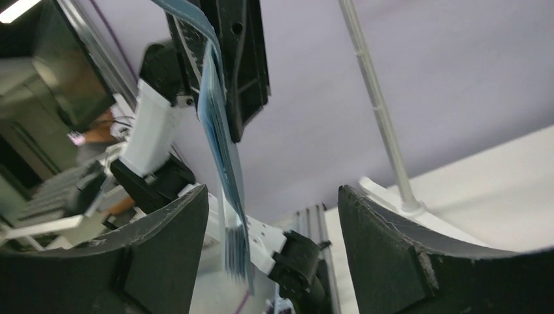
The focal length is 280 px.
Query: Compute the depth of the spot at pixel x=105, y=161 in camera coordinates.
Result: 618 millimetres.
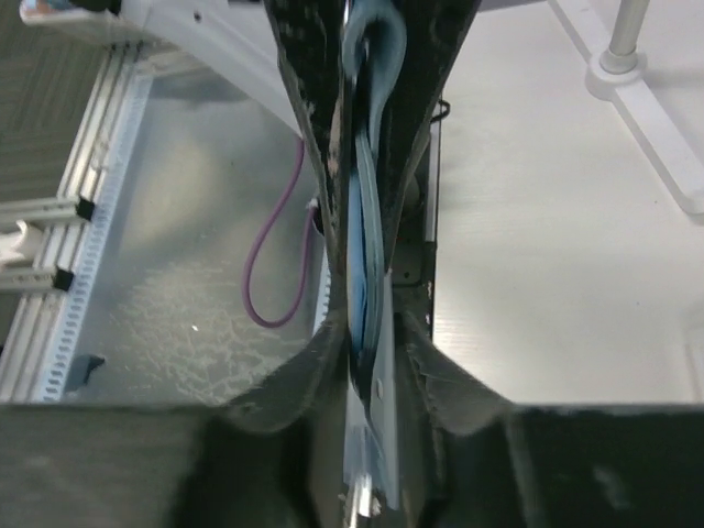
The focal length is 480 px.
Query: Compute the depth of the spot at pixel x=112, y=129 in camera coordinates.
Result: 760 millimetres.
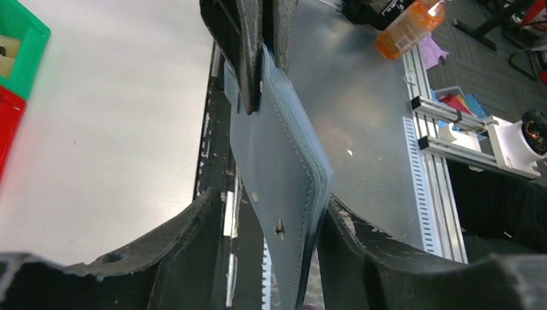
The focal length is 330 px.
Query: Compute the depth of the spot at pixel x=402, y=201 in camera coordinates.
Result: 678 millimetres.
